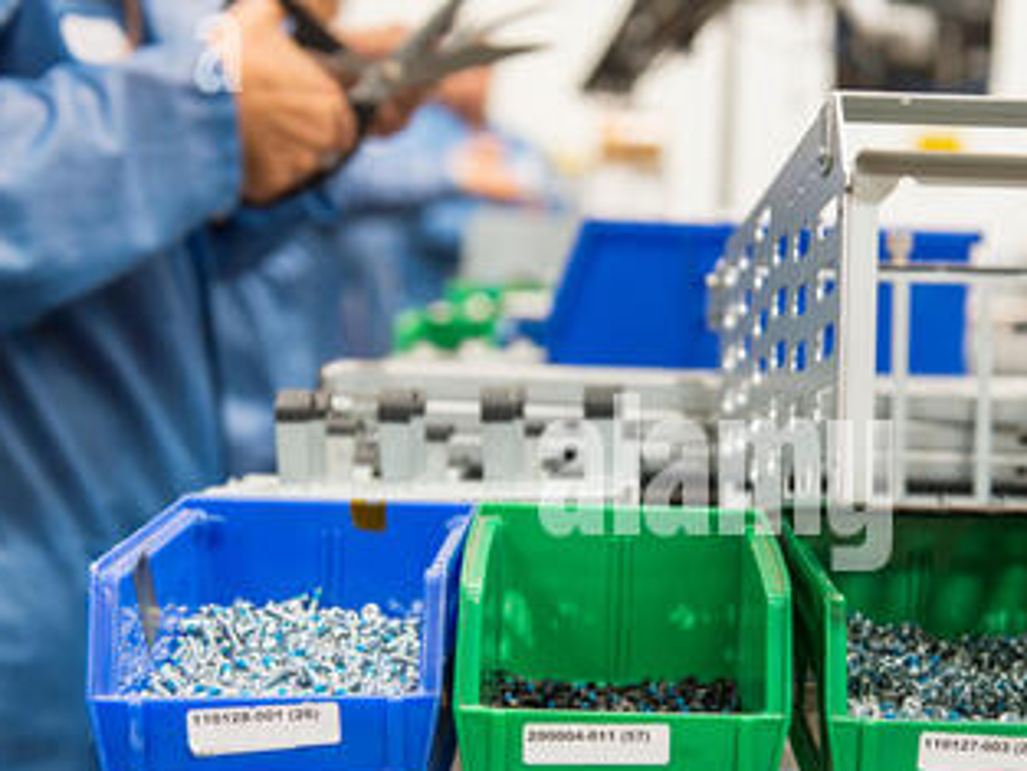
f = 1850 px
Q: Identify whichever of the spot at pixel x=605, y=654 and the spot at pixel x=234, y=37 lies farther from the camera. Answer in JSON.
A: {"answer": "spot at pixel x=234, y=37"}
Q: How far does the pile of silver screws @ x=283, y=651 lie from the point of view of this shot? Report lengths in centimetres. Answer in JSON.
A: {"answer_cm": 55.9}
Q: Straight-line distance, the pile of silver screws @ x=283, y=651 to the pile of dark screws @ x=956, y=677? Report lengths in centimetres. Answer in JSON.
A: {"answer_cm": 20.9}
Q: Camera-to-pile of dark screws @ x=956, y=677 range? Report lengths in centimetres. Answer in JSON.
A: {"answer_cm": 58.7}
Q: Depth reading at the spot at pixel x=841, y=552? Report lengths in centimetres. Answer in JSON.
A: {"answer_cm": 62.7}
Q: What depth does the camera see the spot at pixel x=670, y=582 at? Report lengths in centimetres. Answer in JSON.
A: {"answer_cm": 60.9}
